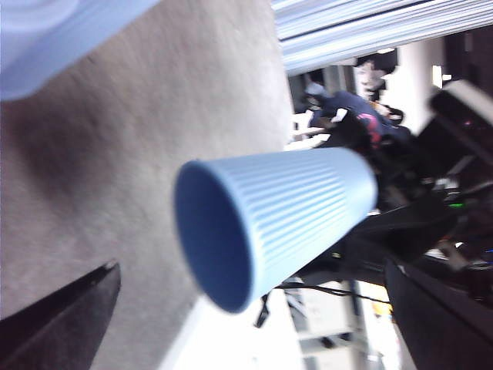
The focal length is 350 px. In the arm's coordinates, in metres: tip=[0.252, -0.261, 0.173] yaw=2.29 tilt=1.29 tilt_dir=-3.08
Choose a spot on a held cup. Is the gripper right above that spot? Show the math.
Held cup: at (269, 223)
Spot straight below the gripper: left of the picture
Offset right in the picture ≈ 0.011 m
Offset up in the picture ≈ 0.021 m
Picture right, in the arm's axes = (cos(yaw), sin(yaw)) = (cos(2.29), sin(2.29)) = (-0.659, 0.752)
Picture up, in the arm's axes = (-sin(yaw), cos(yaw)) = (-0.752, -0.659)
Move = offset right * picture right + offset up * picture up = 0.011 * (-0.659, 0.752) + 0.021 * (-0.752, -0.659) = (-0.023, -0.006) m
New position = tip + move = (0.252, -0.261) + (-0.023, -0.006) = (0.229, -0.267) m
Distance to move = sqrt((-0.023)^2 + (-0.006)^2) = 0.024 m
Lined up (within 0.02 m)? 0.024 >= 0.02, so no
